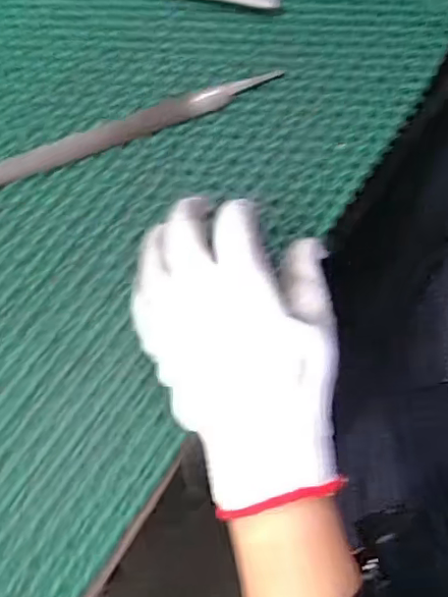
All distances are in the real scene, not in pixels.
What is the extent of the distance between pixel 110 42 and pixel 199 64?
72 mm

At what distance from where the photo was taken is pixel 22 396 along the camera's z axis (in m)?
0.371

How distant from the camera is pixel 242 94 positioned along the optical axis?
1.395ft

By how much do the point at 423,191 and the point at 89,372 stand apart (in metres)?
0.397

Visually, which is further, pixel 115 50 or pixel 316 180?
pixel 115 50

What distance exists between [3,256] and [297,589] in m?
0.271

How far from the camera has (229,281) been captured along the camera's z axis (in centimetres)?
31.4

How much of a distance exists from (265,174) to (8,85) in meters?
0.209

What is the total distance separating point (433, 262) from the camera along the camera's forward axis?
0.564 m

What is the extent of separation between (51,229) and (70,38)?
162 millimetres

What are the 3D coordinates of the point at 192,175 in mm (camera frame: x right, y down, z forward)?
(-21, -85, 409)

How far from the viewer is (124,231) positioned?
1.307 feet

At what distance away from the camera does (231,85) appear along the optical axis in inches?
16.84

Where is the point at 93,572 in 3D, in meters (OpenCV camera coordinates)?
(-0.071, 0.148, 0.334)

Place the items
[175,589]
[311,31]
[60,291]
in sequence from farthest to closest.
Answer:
1. [175,589]
2. [311,31]
3. [60,291]

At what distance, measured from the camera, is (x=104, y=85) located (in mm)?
437

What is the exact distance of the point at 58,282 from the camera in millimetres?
392

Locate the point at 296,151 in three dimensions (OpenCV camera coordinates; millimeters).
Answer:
(51, -102, 410)

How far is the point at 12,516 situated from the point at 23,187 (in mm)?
210

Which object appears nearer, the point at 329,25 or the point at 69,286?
the point at 69,286

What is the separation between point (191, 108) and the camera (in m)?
0.424

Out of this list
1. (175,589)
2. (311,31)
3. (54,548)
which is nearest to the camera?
(54,548)
